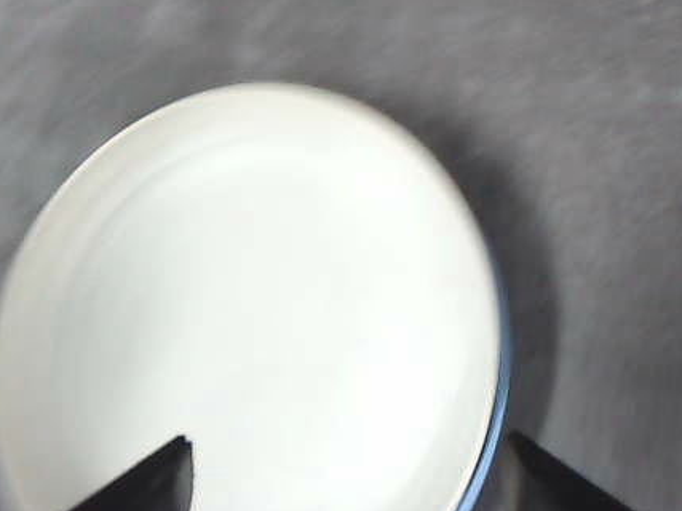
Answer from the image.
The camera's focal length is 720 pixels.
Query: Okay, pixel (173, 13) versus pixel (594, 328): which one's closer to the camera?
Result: pixel (594, 328)
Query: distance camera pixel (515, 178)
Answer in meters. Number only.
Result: 0.261
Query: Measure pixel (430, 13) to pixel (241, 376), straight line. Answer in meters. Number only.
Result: 0.166
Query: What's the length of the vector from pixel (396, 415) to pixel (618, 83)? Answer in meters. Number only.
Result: 0.140
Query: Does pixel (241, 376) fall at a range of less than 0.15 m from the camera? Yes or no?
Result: No.
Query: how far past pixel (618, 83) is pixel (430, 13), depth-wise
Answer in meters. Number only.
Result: 0.044
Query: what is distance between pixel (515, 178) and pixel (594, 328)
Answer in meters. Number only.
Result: 0.062
